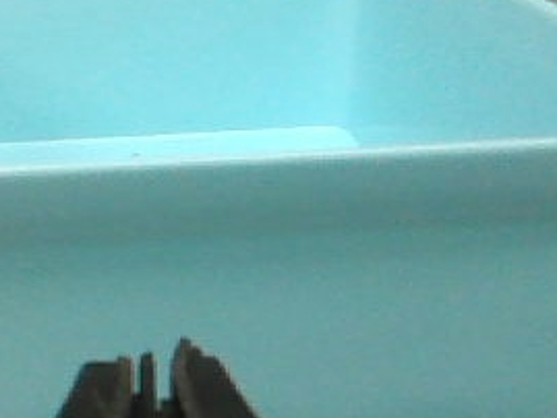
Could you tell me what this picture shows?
It's a blurry close-up looking over the rim of a light blue, open-topped container, with dark gripper fingers at the bottom edge.
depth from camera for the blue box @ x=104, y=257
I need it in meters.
That's 0.177 meters.
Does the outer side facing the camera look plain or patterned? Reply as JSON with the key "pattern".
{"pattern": "plain"}
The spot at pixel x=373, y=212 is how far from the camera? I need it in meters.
Estimated at 0.180 meters.
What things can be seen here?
A light blue open container and the dark tips of a gripper.
